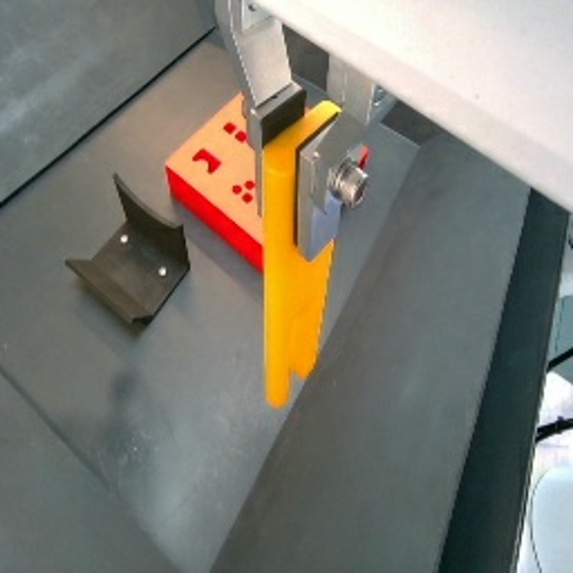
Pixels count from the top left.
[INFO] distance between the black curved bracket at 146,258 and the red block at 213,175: 0.133 metres
